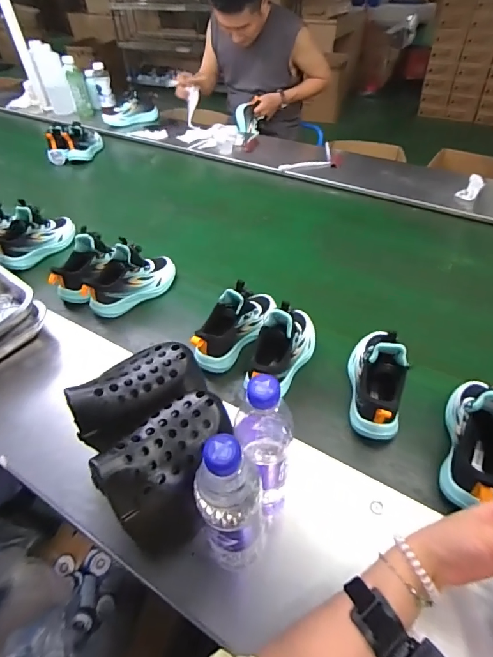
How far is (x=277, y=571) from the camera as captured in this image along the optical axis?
1.612ft

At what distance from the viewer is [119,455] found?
39.9cm

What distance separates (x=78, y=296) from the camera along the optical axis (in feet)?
2.541

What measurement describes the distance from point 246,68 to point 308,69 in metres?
0.266

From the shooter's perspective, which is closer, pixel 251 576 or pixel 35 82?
pixel 251 576

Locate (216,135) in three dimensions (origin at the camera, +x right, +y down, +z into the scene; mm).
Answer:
(-108, -704, 1322)

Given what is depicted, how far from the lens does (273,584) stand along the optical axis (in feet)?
1.590

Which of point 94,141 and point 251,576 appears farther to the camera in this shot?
point 94,141

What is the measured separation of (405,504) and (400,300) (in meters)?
0.520

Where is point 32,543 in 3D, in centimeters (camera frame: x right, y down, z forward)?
(-48.9, 48.7, 93.1)

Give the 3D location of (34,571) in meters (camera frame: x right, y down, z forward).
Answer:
(-0.468, 0.533, 0.906)

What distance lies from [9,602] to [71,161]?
1260 millimetres

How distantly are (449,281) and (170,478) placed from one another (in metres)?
0.751

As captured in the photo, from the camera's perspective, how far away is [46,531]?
0.955 m

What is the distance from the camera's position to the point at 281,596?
480 millimetres

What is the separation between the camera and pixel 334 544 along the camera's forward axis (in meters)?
0.502

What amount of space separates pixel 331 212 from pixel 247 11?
819mm

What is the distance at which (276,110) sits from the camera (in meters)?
1.446

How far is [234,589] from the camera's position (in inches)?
18.08

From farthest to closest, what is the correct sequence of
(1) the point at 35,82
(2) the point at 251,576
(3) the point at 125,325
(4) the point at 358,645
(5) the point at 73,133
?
(1) the point at 35,82 → (5) the point at 73,133 → (3) the point at 125,325 → (2) the point at 251,576 → (4) the point at 358,645

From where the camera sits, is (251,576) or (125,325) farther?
(125,325)

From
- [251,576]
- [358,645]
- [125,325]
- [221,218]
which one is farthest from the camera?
[221,218]

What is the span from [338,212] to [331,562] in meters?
0.760
